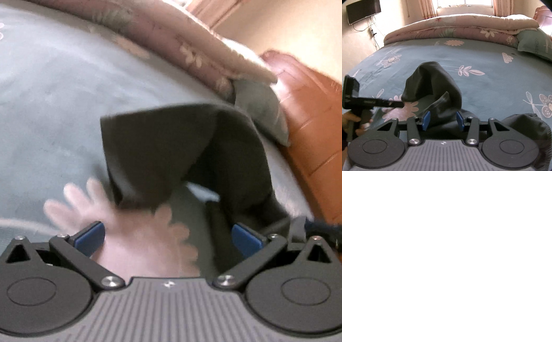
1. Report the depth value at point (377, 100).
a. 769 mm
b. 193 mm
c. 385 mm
b. 193 mm
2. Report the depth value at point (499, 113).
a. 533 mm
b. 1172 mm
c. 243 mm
c. 243 mm
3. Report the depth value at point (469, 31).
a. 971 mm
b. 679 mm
b. 679 mm
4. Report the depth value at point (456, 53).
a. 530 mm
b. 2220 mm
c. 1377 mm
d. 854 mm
a. 530 mm
